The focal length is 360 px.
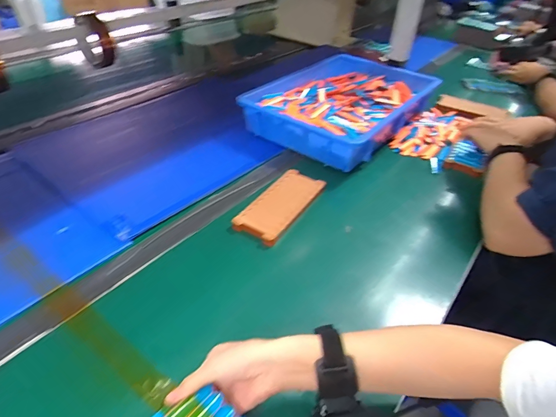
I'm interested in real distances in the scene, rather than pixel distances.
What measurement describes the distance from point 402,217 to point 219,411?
1.391 feet

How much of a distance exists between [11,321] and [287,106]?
0.600 metres

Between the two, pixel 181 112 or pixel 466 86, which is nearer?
pixel 181 112

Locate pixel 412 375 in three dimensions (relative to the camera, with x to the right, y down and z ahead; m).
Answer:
(0.117, 0.145, 0.316)

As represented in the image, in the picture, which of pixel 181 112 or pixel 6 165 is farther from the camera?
pixel 181 112

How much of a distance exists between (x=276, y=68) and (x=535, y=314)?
1184mm

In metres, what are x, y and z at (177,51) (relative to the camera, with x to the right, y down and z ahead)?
(-0.417, -0.648, 1.504)

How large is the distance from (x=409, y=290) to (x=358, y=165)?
24.9 centimetres

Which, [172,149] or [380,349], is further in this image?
[172,149]

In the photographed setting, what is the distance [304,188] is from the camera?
2.052ft

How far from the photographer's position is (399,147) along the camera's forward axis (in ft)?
2.599

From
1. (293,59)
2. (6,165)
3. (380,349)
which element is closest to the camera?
(380,349)

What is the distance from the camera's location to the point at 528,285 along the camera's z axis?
63.3cm

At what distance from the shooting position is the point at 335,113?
2.537 ft

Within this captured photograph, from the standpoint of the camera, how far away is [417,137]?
0.817 metres

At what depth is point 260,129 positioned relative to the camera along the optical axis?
2.467ft

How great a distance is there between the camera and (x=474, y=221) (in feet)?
2.003

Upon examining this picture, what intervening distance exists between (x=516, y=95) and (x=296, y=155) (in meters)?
0.873

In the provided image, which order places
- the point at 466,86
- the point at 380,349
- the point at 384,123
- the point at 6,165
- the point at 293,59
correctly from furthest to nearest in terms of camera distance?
the point at 293,59
the point at 466,86
the point at 384,123
the point at 6,165
the point at 380,349

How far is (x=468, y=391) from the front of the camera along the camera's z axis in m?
0.313

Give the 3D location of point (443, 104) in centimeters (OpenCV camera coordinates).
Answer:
(46.4, -29.1, 101.8)

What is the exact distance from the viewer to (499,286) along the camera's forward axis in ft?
2.153

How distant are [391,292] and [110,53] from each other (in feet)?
2.323
